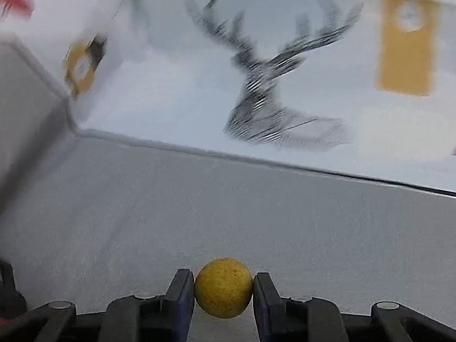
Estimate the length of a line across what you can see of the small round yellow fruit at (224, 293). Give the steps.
Physical size ≈ 2.2 cm
Endpoints: (224, 257), (224, 318)
Size in pixels = 318 − 257 = 61 px
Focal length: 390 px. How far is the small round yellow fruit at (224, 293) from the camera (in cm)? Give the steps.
Distance = focal length × physical size / size in pixels = 390 × 2.2 / 61 = 14.1 cm
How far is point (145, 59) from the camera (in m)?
0.48
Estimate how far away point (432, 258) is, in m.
0.26
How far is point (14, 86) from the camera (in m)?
0.32
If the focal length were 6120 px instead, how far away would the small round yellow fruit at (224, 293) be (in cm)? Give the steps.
Distance = focal length × physical size / size in pixels = 6120 × 2.2 / 61 = 220.7 cm
